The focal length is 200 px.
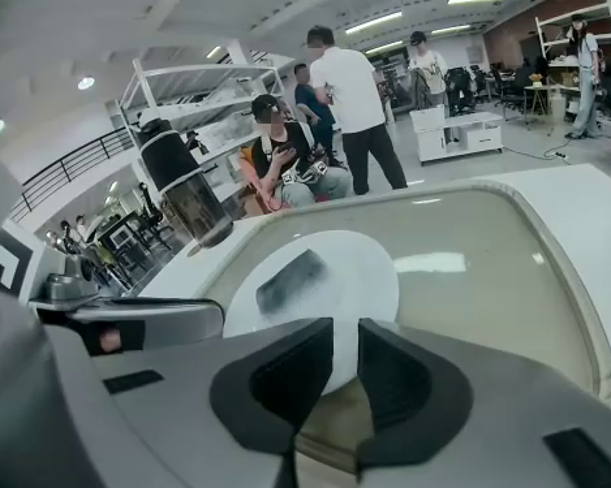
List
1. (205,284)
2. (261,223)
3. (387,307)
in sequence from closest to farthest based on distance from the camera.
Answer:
(387,307), (205,284), (261,223)

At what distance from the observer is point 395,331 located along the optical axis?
8.3 centimetres

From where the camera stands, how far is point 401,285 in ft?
0.43

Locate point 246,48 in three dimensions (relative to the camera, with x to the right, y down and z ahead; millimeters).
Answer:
(-1144, -3102, 2353)

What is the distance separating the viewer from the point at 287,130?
1.28m

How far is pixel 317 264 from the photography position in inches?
6.01

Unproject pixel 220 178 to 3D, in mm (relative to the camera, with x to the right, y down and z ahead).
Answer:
(-829, -602, 1821)

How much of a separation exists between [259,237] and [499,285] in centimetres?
29.7

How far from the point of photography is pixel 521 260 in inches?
3.45

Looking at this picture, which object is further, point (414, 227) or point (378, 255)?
point (414, 227)

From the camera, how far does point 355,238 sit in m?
0.17

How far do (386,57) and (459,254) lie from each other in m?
6.41

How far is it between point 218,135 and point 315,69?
1.37 metres

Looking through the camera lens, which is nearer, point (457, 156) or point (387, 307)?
point (387, 307)

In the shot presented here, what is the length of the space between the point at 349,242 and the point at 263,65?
312.7 centimetres

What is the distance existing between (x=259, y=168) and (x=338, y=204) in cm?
126.0

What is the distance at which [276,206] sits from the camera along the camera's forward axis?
144.4 cm

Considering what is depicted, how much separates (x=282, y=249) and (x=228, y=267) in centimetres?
10.5

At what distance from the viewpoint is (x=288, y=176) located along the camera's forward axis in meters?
1.27

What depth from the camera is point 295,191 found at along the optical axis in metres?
1.22

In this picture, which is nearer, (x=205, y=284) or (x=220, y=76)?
(x=205, y=284)

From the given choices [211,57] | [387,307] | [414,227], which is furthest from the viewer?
[211,57]

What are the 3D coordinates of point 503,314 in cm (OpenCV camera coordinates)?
(11.1, 4.6, 7.7)
